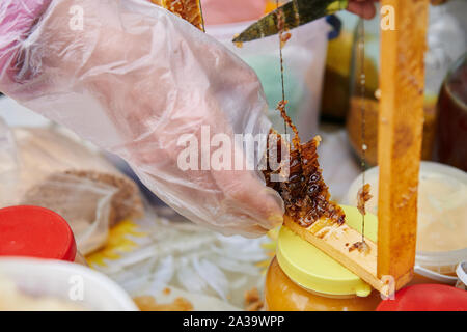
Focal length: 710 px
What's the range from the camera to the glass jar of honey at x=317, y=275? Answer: 58.0 centimetres
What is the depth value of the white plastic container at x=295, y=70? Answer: 85.8 centimetres
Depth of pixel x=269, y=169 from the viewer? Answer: 62.9 centimetres
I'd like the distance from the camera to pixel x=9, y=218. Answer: 61.4 centimetres
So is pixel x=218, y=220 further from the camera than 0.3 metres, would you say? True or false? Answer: true
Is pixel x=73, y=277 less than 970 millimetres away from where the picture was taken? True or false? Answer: true
